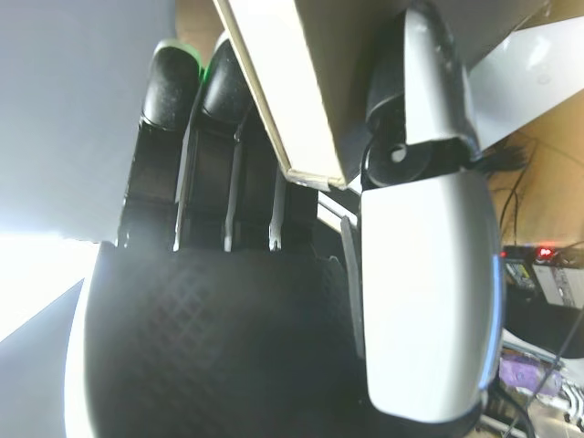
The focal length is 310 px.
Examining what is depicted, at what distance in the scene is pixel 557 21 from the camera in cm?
35.1

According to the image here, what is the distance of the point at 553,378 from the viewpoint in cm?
91.2
